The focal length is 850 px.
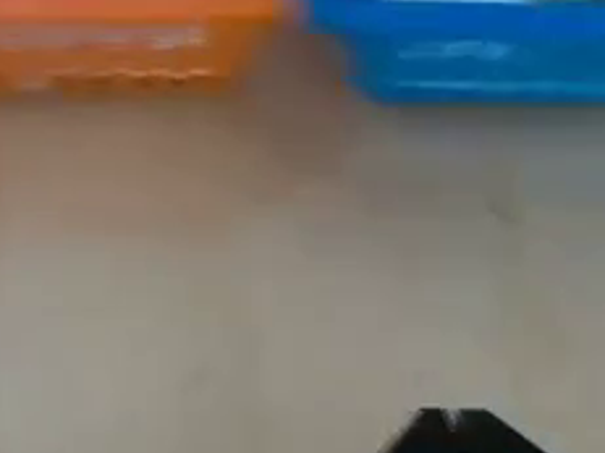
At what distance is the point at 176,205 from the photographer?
158mm

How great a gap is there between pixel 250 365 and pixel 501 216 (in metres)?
0.055

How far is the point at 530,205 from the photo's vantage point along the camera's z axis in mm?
161

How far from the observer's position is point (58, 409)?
14.9cm

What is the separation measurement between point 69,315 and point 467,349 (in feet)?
0.236

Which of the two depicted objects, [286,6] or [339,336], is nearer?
[286,6]

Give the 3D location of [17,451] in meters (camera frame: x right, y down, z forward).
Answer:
(-0.049, 0.039, 0.147)

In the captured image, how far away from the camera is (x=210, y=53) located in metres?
0.134

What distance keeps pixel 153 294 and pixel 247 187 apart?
0.026 m

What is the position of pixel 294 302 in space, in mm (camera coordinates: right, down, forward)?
(-1, 14, 155)

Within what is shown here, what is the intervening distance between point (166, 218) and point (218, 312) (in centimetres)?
2.0

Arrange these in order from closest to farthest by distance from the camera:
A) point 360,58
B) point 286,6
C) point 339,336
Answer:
1. point 286,6
2. point 360,58
3. point 339,336

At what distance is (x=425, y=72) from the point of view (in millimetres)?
137

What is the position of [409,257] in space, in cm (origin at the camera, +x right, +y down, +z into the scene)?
(2.0, 0.6, 15.8)

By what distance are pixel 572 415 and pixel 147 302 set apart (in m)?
0.081

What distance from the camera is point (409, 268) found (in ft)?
0.516

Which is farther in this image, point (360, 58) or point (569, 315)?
point (569, 315)

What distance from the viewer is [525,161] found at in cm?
16.3

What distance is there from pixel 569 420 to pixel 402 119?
65 mm

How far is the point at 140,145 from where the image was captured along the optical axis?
0.160 metres

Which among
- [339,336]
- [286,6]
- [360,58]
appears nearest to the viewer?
[286,6]

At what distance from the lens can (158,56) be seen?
0.135 metres
